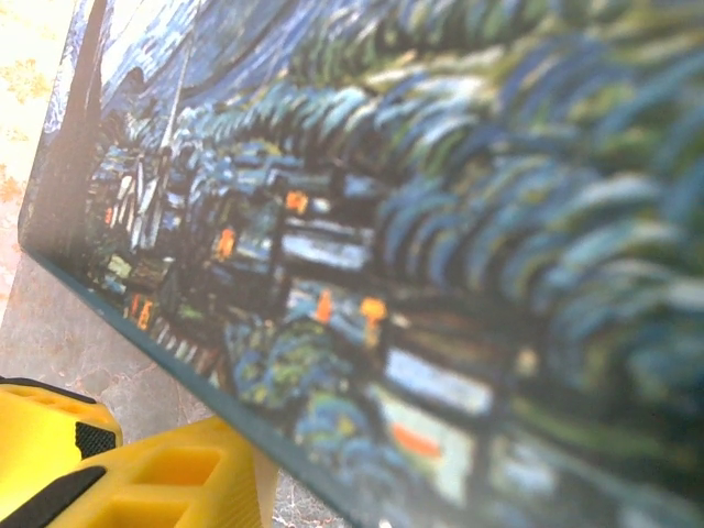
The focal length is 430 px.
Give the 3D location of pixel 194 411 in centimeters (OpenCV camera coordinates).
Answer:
(-6.8, 6.3, 17.9)

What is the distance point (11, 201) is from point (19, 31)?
215 millimetres

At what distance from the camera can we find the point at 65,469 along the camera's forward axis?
0.489ft

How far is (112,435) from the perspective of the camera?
0.495 ft

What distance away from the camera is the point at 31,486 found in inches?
5.86

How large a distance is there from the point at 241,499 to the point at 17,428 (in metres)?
0.139

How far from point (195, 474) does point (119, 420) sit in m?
0.192

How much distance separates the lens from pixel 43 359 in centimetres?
35.8

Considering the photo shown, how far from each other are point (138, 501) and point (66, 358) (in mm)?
316

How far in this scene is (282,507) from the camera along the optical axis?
0.133 metres

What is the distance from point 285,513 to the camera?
13.2 cm

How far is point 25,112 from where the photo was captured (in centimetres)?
55.7

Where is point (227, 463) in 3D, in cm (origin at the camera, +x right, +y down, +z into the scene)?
(-2.0, 3.1, 6.6)

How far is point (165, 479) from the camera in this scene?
7.2 cm

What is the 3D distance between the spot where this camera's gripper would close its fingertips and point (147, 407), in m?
0.159

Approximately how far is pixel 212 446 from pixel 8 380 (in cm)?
15.8

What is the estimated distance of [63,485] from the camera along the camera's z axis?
0.198 feet

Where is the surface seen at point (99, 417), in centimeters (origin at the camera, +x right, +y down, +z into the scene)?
(-9.7, 5.9, 16.1)
